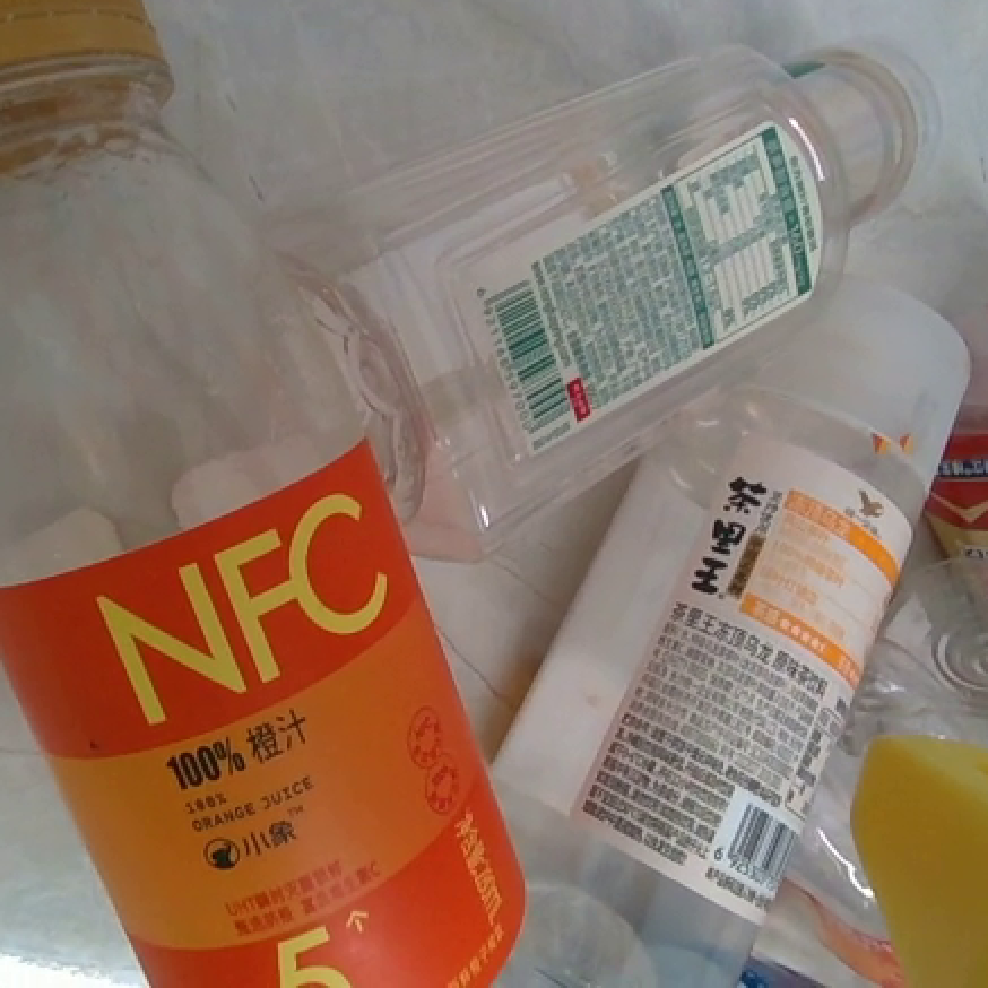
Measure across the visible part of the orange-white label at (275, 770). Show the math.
True span ~ 5.2 cm
Opposite edges: (86, 842), (460, 701)
Apparent span = sqrt((460 - 86)**2 + (842 - 701)**2) = 400 px
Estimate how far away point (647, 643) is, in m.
0.169
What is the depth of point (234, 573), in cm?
10.1
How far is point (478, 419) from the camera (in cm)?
12.1
